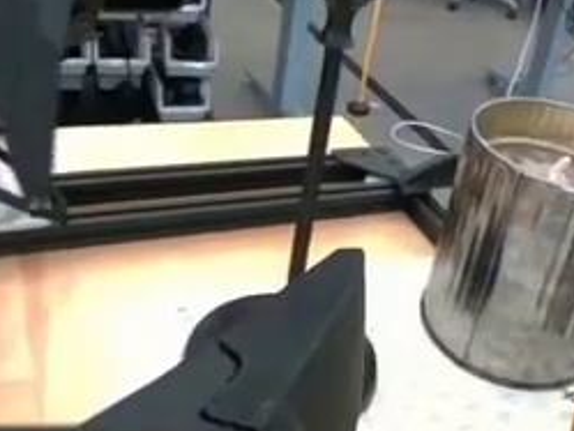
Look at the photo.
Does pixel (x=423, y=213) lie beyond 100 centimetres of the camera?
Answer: No.
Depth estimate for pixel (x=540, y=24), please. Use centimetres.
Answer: 283.5
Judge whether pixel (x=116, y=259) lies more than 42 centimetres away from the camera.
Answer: Yes.
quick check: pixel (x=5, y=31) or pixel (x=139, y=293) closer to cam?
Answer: pixel (x=5, y=31)
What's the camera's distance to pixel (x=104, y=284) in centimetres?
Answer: 52.3
